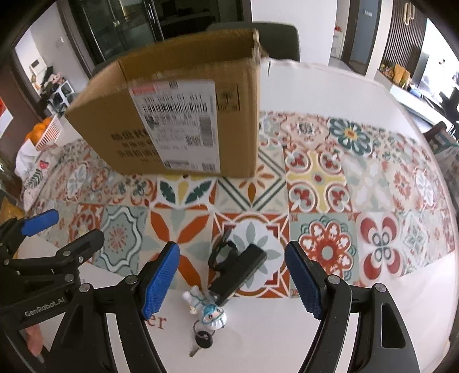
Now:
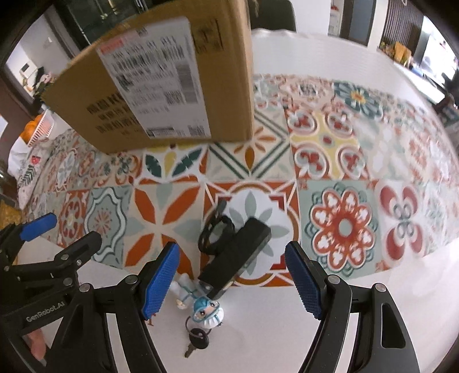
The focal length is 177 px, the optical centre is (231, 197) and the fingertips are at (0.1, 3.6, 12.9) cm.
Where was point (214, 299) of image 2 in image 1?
[220, 306]
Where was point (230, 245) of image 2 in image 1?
[234, 264]
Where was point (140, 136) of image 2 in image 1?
[157, 165]
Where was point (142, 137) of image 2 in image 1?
[159, 166]
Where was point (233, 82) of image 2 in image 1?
[244, 135]
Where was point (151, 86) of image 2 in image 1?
[175, 129]
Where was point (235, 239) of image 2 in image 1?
[238, 260]
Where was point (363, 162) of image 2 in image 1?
[347, 197]
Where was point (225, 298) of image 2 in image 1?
[227, 306]
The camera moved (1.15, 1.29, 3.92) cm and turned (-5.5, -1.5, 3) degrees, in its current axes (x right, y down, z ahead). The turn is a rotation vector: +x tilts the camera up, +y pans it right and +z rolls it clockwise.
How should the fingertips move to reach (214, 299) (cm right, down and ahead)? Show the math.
Same point in image 1: (220, 306)
Lens distortion: too large to triangulate
Depth by eye ≈ 12.0 cm
Right of the camera ≈ -1.4 cm
Down from the camera ≈ 7.8 cm
From the fingertips = (right, down, depth) − fingertips = (-1.4, 7.8, 12.0) − (0.1, 3.6, 12.9) = (-1.5, 4.2, -0.9) cm
Would the fingertips close on that exact spot? no
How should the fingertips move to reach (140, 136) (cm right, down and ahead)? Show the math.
Same point in image 1: (157, 165)
Lens distortion: too large to triangulate
Depth by eye ≈ 18.4 cm
Right of the camera ≈ -11.0 cm
Down from the camera ≈ -7.3 cm
From the fingertips = (right, down, depth) − fingertips = (-11.0, -7.3, 18.4) − (0.1, 3.6, 12.9) = (-11.1, -10.9, 5.5) cm
Would the fingertips close on that exact spot? no
